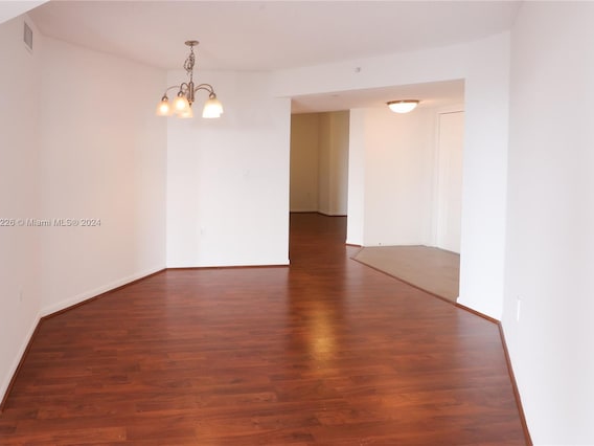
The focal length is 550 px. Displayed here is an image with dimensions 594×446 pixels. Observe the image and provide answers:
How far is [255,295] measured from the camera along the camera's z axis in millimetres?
5800

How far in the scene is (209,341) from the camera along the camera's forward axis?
4.27m

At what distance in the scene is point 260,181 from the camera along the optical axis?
732 cm

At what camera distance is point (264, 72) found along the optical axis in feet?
23.3

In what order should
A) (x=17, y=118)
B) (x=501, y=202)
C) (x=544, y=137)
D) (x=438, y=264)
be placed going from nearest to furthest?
(x=544, y=137) < (x=17, y=118) < (x=501, y=202) < (x=438, y=264)

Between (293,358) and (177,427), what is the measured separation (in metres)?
1.20

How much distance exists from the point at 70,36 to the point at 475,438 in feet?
15.2

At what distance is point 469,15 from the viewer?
425cm

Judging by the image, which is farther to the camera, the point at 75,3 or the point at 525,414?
the point at 75,3

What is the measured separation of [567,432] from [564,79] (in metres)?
1.44

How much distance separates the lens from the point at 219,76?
7.04 m

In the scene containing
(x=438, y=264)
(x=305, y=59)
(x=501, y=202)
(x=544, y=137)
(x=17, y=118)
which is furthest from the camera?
(x=438, y=264)

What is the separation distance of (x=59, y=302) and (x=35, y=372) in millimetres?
1610

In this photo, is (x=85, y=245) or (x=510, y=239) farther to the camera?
(x=85, y=245)

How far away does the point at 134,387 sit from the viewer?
3361 millimetres

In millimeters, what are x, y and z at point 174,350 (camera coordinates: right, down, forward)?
(-913, 944, 4066)

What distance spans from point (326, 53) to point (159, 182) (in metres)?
2.60

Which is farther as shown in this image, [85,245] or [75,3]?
[85,245]

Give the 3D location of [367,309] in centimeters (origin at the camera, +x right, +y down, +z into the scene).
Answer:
(68, 84, 529)

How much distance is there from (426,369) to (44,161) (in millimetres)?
3633

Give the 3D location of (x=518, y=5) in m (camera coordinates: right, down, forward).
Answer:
(1.60, -1.57, 3.93)

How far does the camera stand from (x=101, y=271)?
5805 millimetres

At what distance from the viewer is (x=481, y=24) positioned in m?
4.50
